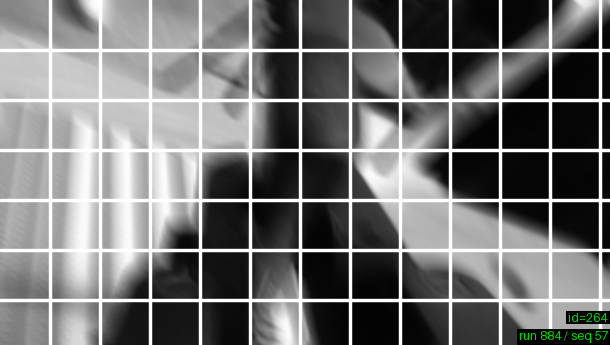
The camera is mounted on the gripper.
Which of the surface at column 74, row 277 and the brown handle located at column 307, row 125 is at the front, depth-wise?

the brown handle located at column 307, row 125

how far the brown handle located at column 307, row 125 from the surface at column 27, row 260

~7.3 inches

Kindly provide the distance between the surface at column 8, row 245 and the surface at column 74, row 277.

~1.2 inches

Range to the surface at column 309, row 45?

~3.0 inches

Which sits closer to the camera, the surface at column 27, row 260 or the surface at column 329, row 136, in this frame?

the surface at column 329, row 136

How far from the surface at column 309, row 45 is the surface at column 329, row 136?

~0.5 inches

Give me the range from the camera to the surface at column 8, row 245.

~8.1 inches

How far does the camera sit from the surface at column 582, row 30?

~57.3 inches

